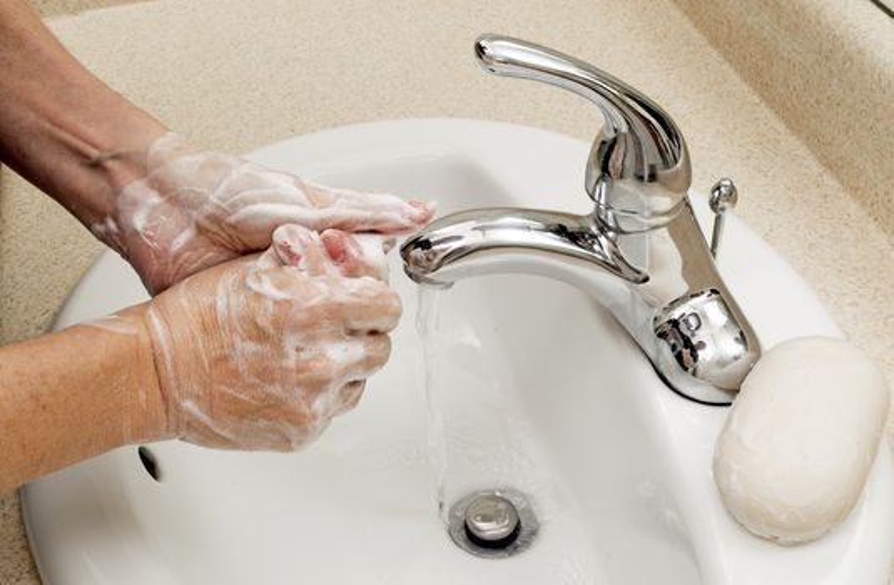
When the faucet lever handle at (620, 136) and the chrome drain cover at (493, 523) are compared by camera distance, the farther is the chrome drain cover.
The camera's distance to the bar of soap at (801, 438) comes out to 68.2 cm.
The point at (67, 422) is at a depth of 69.2 cm.
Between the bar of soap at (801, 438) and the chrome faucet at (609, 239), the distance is 13.0 cm.
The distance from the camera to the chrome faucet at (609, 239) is 75.0 cm.
